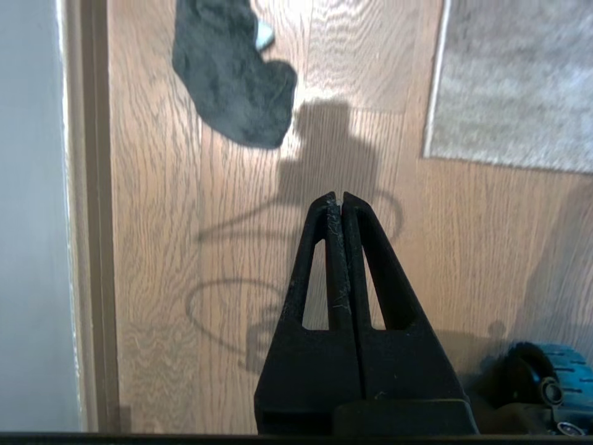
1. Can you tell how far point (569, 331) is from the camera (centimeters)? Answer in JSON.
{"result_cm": 57.2}
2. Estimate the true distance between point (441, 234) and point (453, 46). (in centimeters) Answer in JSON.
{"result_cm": 23.5}
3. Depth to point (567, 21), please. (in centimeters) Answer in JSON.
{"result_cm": 46.8}
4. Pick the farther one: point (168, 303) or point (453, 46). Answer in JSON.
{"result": "point (168, 303)"}
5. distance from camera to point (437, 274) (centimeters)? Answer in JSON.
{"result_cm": 55.6}
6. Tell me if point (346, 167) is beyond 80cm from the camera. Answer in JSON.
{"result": false}
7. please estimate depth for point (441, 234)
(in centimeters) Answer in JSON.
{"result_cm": 54.2}
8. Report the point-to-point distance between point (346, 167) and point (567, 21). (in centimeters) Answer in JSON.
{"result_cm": 30.8}
